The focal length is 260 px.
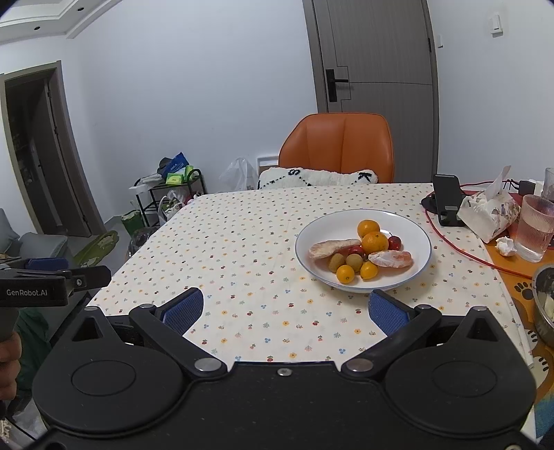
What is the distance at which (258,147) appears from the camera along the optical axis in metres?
1.885

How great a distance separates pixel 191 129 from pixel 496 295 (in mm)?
2134

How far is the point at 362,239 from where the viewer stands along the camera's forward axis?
38.9 centimetres

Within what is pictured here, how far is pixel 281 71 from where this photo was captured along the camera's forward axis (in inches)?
61.59

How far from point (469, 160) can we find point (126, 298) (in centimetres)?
160.0

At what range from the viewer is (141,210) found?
2.089 meters

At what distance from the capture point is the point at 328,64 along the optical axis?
147.3cm

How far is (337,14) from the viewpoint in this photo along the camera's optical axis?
1264mm

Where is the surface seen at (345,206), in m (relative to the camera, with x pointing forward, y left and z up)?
(0.558, -0.132, 0.050)

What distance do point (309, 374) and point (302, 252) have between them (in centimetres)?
32.3

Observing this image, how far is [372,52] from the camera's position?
1369 mm

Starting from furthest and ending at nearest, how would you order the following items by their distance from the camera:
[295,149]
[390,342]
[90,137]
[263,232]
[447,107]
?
[90,137], [447,107], [295,149], [263,232], [390,342]

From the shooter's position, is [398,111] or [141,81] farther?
[141,81]

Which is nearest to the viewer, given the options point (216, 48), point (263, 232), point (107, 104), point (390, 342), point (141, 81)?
point (390, 342)

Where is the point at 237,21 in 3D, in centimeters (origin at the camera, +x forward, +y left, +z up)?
(139.2, 34.5, 149.1)

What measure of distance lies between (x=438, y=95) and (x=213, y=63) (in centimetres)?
163.8

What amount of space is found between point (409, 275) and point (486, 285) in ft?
0.421

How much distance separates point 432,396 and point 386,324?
7.0 centimetres

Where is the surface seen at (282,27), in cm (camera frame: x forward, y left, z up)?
(138.3, 1.6, 139.4)

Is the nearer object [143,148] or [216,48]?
[216,48]

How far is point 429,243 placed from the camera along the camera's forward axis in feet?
1.101

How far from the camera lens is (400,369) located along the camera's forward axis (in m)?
0.051

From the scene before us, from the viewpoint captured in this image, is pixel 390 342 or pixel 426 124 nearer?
pixel 390 342
